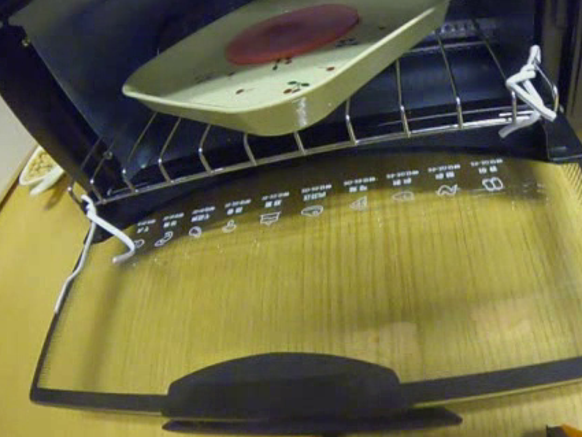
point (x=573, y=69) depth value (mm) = 164
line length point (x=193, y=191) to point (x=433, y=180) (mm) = 153
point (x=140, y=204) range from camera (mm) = 285
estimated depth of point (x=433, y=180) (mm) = 234
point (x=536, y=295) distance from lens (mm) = 169
